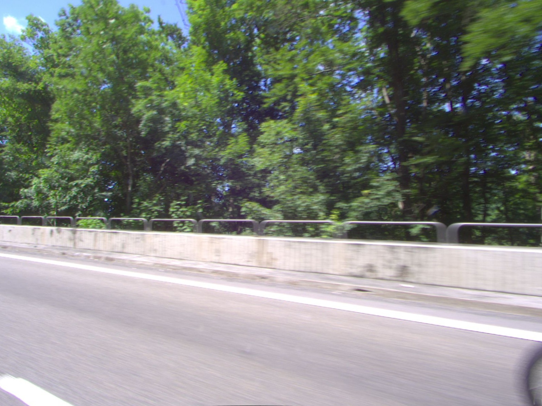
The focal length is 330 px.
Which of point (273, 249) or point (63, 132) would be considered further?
point (63, 132)

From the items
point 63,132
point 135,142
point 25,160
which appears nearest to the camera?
point 63,132

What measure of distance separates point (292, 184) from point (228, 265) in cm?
739

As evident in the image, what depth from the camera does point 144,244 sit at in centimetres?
992

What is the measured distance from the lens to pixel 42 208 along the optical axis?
22447mm

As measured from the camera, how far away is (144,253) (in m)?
9.89

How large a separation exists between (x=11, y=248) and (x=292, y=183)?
37.8 feet

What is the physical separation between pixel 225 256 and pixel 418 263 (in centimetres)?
444

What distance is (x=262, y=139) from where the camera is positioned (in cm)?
1975

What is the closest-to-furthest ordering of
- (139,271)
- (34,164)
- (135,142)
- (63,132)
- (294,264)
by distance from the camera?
(294,264)
(139,271)
(63,132)
(135,142)
(34,164)

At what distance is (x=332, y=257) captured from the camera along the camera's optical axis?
7.07 m

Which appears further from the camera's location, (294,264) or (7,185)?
(7,185)

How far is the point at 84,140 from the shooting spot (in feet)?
56.0

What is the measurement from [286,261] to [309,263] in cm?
56

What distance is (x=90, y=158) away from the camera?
2034cm

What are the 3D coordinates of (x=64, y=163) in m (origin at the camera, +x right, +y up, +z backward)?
(-13.48, 2.51, -20.96)

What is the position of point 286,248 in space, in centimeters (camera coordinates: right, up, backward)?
(34, -100, -760)

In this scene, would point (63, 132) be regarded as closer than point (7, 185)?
Yes

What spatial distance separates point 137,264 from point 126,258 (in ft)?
2.07

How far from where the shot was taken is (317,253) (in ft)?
23.8

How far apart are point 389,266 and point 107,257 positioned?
310 inches

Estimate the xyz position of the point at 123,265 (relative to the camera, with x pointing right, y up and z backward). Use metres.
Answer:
(-4.08, -1.65, -8.93)

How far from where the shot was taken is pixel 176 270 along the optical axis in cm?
821
